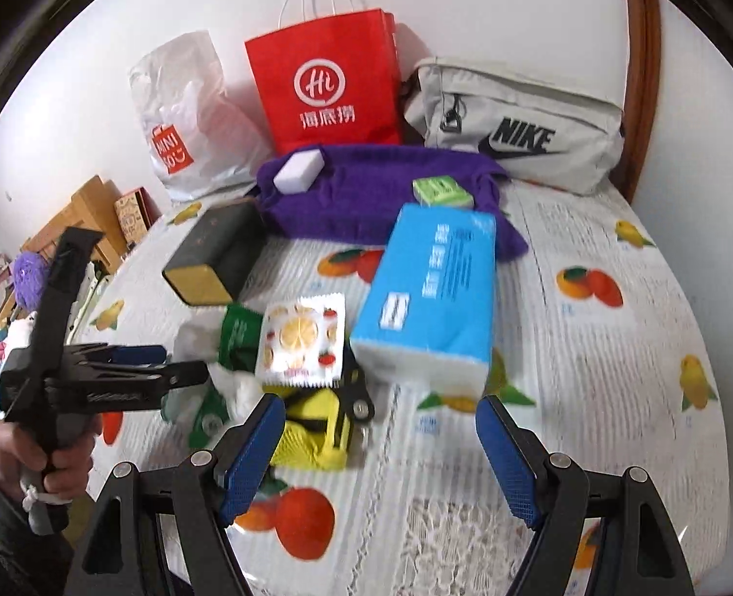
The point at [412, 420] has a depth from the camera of 194 mm.
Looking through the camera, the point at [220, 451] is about 71 mm away.
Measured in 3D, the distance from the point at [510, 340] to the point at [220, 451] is 223 mm.
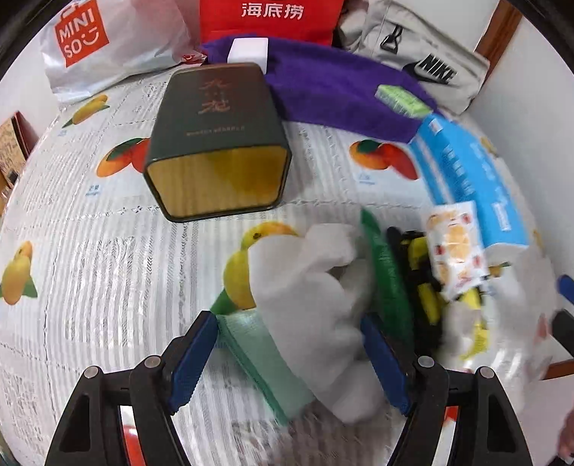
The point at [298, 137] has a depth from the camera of 209 mm.
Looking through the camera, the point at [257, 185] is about 139 mm away.
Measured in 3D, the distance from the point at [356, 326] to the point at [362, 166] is 153 mm.
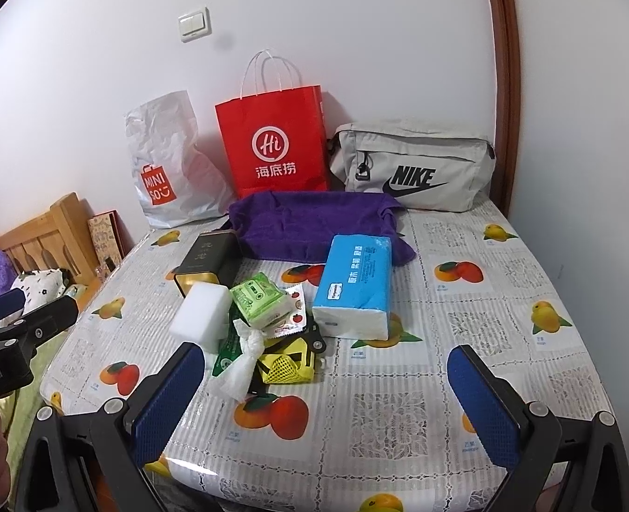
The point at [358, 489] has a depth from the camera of 196 mm.
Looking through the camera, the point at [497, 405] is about 64 mm away.
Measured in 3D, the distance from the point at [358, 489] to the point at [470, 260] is 394 mm.
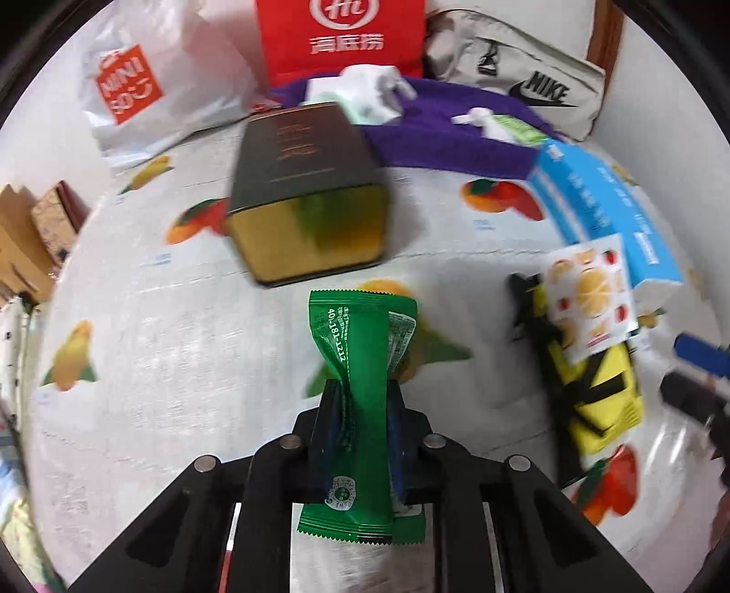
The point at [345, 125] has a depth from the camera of 141 mm.
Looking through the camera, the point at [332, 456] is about 79 mm away.
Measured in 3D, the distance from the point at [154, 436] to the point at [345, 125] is 213 mm.
